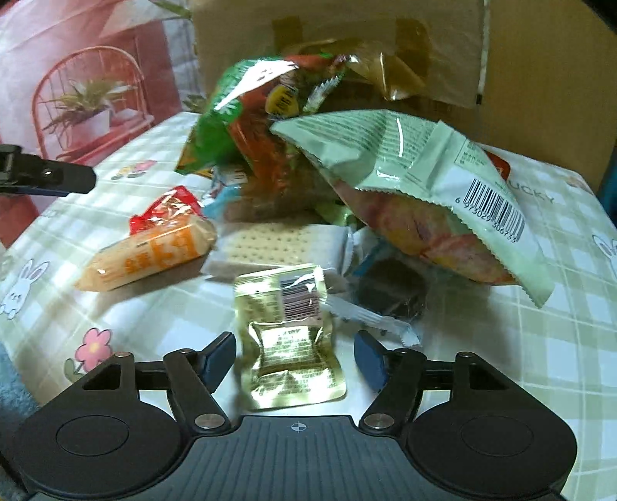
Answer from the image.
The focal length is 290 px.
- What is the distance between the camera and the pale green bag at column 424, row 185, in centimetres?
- 12.6 cm
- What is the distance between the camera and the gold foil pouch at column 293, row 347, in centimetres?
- 14.5 cm
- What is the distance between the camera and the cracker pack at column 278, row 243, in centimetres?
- 20.3 cm
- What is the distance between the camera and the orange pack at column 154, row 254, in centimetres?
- 20.1 cm
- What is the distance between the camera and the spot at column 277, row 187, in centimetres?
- 21.2 cm
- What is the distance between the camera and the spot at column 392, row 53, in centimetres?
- 18.3 cm
